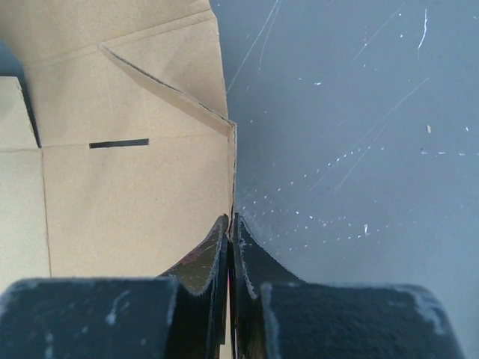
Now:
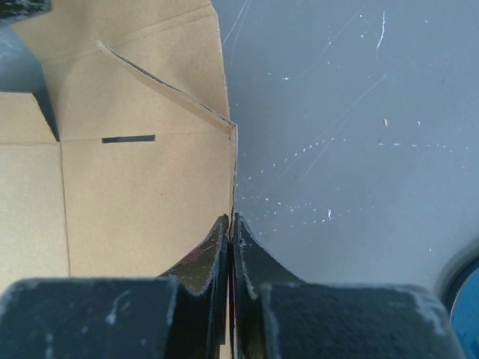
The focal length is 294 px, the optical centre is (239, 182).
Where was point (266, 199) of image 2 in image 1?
[297, 212]
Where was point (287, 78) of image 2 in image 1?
[319, 83]
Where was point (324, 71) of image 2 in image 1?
[359, 75]
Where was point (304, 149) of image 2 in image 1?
[338, 159]
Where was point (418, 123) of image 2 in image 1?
[466, 129]
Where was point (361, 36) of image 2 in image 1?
[401, 36]
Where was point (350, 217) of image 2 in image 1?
[389, 233]
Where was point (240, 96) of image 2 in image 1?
[269, 103]
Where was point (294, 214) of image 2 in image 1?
[327, 229]
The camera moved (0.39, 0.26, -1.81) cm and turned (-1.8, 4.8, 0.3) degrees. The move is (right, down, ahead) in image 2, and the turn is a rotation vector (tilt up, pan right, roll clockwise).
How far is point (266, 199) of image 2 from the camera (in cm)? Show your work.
Match in image 1: (297, 212)
Lens distortion: small
With the camera's turn undone = (297, 212) rotated by (1.8, -4.8, -0.3) degrees = (272, 202)
Parallax in x = 272 - 266 = 6 px, too small to triangulate
Estimated depth ≈ 31.9 cm
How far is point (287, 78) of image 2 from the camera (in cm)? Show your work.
Match in image 1: (319, 83)
Lens distortion: small
With the camera's turn undone = (319, 83) rotated by (1.8, -4.8, -0.3) degrees = (293, 74)
Parallax in x = 293 - 287 = 6 px, too small to triangulate
Estimated depth ≈ 30.9 cm
